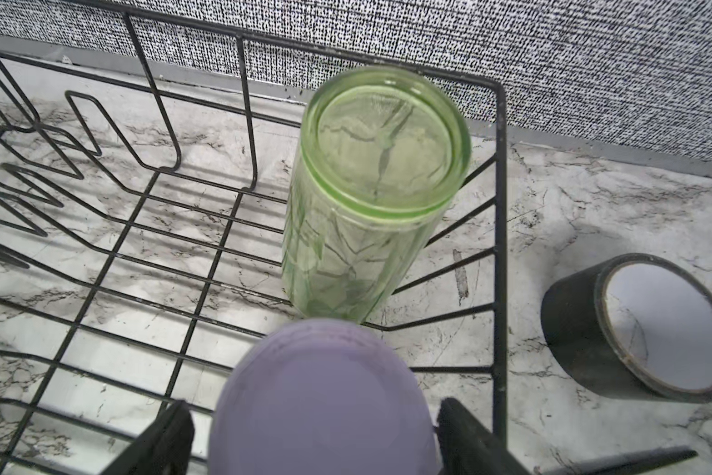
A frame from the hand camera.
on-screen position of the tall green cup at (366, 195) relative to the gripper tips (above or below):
above
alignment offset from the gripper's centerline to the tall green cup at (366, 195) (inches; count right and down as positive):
+0.6, -2.3
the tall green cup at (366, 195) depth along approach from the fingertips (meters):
0.030
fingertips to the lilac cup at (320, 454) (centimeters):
1.9
